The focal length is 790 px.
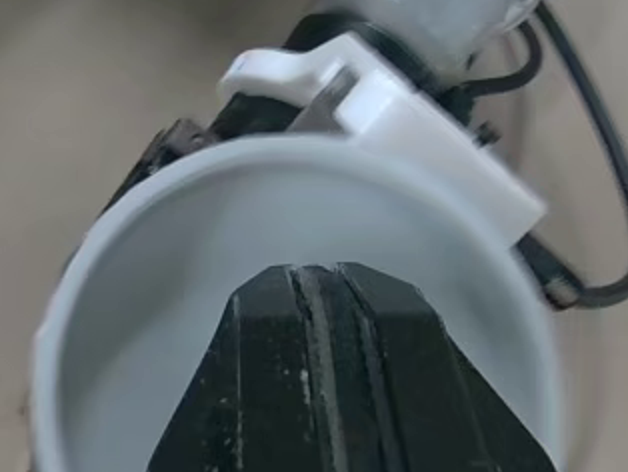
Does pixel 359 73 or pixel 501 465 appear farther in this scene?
pixel 359 73

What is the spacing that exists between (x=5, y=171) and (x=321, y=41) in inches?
4.13

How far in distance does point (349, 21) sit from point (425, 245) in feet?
0.366

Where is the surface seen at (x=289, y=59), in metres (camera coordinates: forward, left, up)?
(0.178, 0.006, 0.041)

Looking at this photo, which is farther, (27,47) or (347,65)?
(27,47)

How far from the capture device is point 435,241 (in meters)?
0.108

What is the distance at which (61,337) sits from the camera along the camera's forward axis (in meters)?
0.092

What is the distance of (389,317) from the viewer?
7.5 centimetres

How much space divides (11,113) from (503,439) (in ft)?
0.689

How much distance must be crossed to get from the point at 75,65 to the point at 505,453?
0.216m

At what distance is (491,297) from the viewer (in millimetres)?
107

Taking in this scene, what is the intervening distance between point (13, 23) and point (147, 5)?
0.044 meters

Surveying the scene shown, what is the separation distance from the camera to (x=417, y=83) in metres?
0.208

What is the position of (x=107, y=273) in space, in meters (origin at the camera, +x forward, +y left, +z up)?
(0.097, 0.026, -0.005)

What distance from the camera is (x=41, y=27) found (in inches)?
9.66

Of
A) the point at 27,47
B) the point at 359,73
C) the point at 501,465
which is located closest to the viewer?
the point at 501,465

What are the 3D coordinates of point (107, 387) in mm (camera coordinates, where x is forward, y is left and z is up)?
(98, 26, -19)

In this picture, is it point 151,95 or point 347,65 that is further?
point 151,95

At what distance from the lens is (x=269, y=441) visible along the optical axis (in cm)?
6.2

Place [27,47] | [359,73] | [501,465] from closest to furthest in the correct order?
[501,465] → [359,73] → [27,47]

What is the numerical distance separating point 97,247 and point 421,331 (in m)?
0.043

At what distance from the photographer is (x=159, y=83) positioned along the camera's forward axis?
254mm

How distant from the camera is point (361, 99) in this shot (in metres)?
0.146
